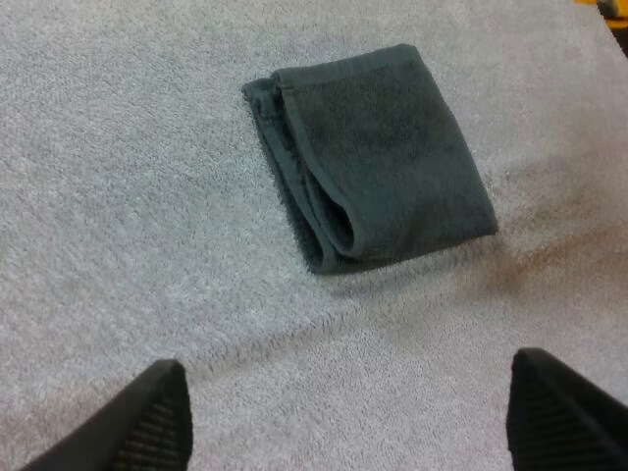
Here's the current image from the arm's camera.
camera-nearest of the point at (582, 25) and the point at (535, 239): point at (535, 239)
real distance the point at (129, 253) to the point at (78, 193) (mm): 42
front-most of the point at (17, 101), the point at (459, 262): point at (17, 101)
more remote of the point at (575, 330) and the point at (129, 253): point at (575, 330)
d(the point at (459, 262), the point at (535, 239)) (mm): 82
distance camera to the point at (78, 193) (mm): 322
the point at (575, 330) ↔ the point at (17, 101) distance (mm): 404
